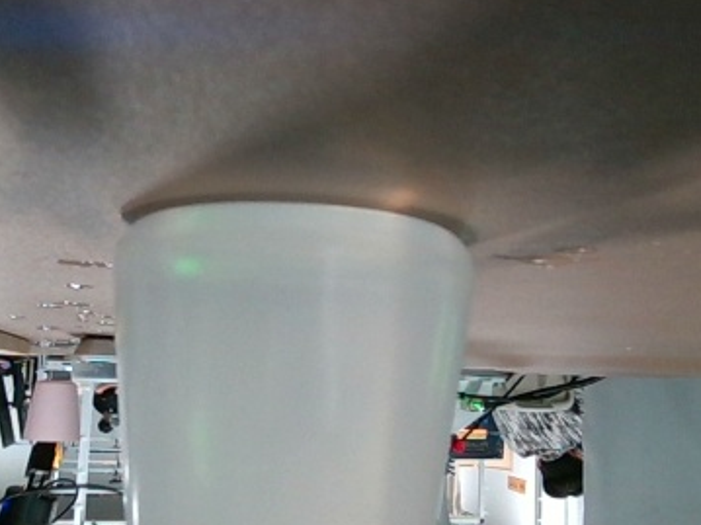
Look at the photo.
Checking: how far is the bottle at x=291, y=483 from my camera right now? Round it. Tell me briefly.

Close to 12 cm.

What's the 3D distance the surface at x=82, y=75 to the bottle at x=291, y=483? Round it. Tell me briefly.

Around 7 cm, point to point.

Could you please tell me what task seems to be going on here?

Possibly approaching or handling a container

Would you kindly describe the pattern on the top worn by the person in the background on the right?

It has a mottled black, grey and white pattern.

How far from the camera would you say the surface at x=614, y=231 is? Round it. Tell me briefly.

14 cm from the camera.

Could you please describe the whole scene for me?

The view appears upside down, with a whitish, cloudy plastic container standing on a brownish-grey surface very close to the camera. Behind it is a cluttered indoor room with a pink object, white shelving or framework, dark cables and a person with dark hair.

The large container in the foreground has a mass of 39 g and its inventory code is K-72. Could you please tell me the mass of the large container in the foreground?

The large container in the foreground has a mass of 39 g.

